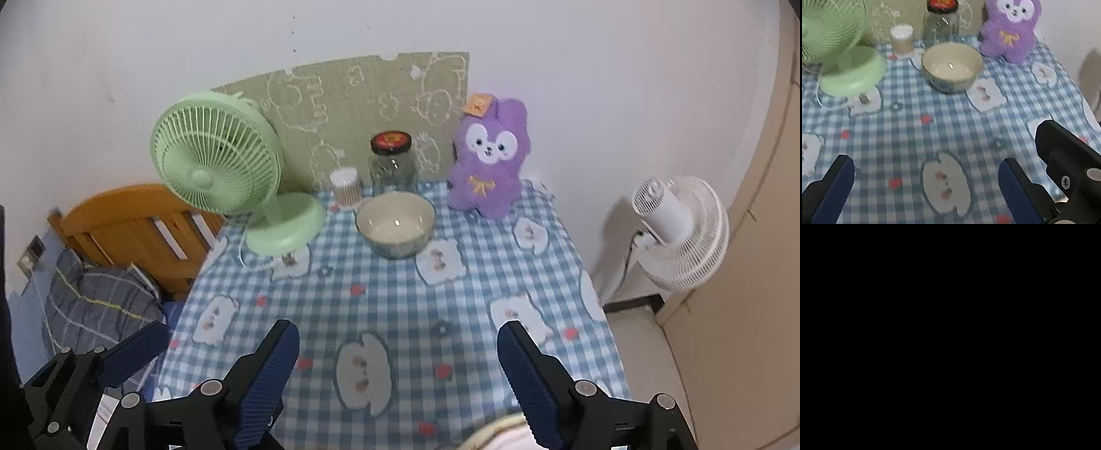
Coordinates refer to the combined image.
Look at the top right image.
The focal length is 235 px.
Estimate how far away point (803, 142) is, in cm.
42.3
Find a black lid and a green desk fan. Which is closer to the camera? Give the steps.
Black lid: pixel (943, 4), depth ≈ 48.8 cm
Green desk fan: pixel (808, 21), depth ≈ 31.2 cm
Comparison: 31.2 < 48.8
Closer to the camera: green desk fan
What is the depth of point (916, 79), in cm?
53.3
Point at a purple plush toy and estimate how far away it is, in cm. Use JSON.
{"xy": [1012, 17], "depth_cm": 49.7}
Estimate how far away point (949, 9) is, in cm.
48.0
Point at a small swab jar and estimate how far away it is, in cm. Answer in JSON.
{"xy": [902, 40], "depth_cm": 54.0}
